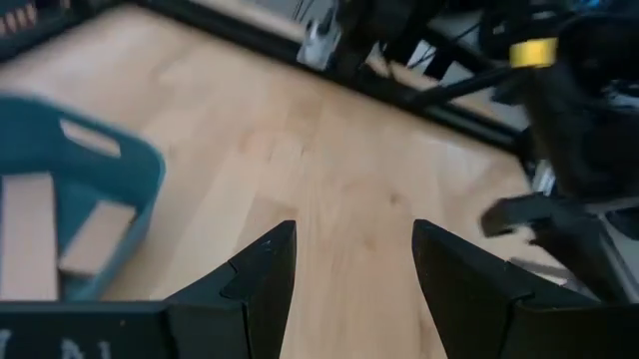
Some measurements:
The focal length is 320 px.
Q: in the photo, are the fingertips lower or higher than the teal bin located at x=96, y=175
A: lower
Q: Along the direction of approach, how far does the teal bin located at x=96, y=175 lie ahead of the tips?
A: about 16.0 centimeters
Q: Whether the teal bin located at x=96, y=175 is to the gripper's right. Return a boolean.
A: false
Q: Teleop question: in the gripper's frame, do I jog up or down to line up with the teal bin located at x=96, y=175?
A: down
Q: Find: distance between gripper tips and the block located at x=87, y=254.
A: about 22.8 centimeters
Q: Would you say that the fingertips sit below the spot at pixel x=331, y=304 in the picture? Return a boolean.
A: false
